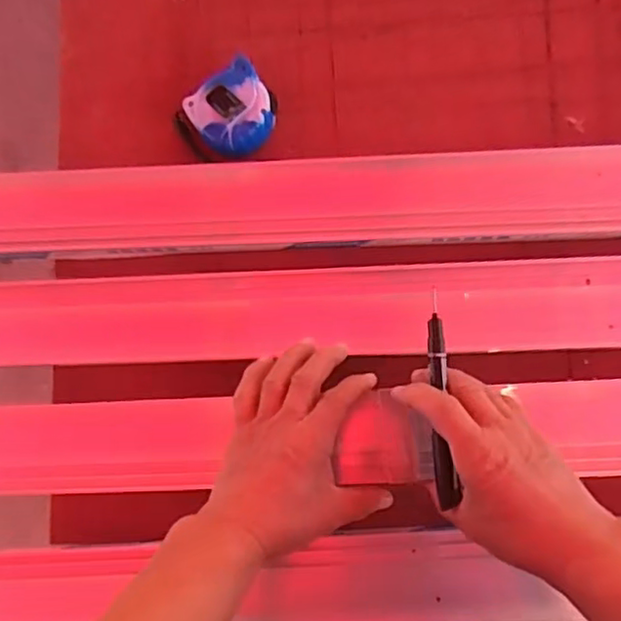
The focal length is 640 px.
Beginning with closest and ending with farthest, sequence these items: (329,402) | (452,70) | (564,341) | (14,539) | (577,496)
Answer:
(577,496)
(329,402)
(564,341)
(452,70)
(14,539)

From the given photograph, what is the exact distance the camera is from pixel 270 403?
0.468 meters

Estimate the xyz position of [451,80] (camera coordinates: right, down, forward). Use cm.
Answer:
(12.4, -20.2, 56.6)

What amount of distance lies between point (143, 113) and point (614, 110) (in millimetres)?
408

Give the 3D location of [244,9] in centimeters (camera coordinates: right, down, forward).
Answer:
(-6.1, -28.1, 60.0)

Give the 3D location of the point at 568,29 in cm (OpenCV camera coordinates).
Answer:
(22.2, -24.1, 55.3)

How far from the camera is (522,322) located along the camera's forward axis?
51.9cm

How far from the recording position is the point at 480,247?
1.713 ft

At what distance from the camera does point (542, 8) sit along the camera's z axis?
1.832 ft

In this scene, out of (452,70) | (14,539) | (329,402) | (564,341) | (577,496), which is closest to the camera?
(577,496)

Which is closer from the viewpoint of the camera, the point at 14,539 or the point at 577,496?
the point at 577,496

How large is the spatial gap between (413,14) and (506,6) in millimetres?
81

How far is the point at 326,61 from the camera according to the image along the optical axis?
58.0 centimetres

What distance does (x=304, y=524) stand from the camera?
1.402 feet

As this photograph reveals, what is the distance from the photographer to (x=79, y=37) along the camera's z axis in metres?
0.602

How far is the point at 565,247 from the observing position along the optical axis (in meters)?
0.518

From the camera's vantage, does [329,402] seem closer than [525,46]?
Yes

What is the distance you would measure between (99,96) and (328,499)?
0.412 meters

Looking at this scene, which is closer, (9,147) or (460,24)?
(460,24)

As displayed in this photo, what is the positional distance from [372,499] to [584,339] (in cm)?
21.0

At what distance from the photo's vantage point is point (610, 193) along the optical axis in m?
0.518

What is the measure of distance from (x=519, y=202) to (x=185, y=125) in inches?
11.51

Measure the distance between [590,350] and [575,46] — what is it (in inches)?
10.24
